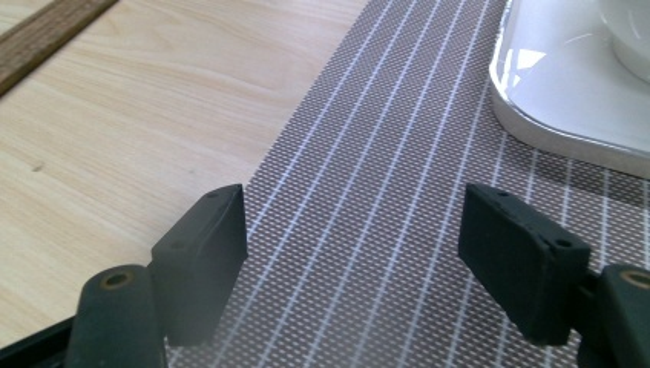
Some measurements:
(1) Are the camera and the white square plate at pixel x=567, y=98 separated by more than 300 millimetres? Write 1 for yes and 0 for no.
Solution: 0
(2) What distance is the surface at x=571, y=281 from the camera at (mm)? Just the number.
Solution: 64
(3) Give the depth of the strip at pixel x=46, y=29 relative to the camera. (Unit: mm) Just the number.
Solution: 193
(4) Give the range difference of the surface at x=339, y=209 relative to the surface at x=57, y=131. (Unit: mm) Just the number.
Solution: -31
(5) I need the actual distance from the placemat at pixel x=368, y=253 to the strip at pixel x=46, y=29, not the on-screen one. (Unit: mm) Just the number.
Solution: 224
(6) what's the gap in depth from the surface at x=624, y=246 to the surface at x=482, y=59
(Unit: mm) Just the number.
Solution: 51
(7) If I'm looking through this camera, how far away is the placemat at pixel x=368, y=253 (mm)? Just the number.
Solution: 116
